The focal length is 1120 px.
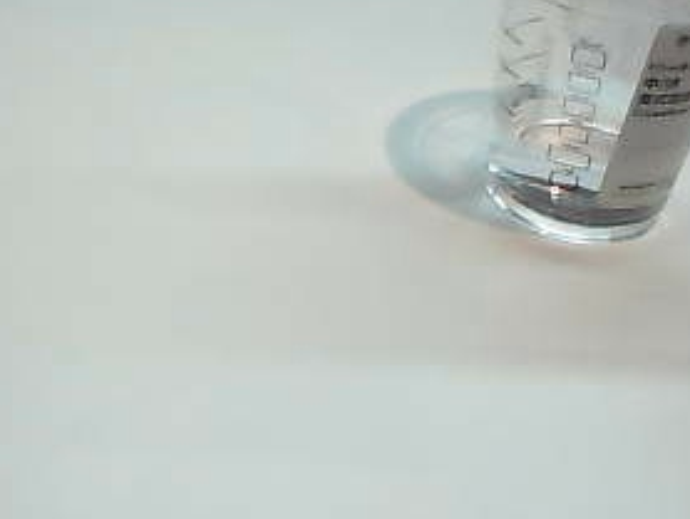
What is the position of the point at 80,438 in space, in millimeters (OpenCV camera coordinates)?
(-72, 49, 305)

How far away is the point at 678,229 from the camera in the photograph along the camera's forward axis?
0.42 metres

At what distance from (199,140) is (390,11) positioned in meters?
0.15

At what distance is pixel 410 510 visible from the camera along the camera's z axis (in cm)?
30.0

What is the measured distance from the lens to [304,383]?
0.33 metres

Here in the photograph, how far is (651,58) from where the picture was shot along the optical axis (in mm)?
353

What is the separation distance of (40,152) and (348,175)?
0.12 m

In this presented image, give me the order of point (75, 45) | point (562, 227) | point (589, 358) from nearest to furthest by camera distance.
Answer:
1. point (589, 358)
2. point (562, 227)
3. point (75, 45)

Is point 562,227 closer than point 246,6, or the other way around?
point 562,227

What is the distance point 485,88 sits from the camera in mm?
490

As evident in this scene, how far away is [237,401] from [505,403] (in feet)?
0.25

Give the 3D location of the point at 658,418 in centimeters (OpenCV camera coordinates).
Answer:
(8.7, 4.4, 33.8)

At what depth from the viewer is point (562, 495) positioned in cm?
31.0

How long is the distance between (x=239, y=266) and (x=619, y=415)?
12.3 centimetres

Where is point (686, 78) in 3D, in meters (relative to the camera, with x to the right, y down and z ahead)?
(0.105, -0.057, 0.365)

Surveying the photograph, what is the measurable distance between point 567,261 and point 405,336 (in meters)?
0.07

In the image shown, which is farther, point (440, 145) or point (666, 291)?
point (440, 145)

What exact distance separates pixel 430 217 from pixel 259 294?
0.255 feet

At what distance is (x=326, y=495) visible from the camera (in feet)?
0.98

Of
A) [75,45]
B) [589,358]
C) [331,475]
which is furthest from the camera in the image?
[75,45]

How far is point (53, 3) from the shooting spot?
1.700 ft

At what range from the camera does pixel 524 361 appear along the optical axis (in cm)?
35.0

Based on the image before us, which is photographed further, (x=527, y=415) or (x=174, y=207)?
(x=174, y=207)
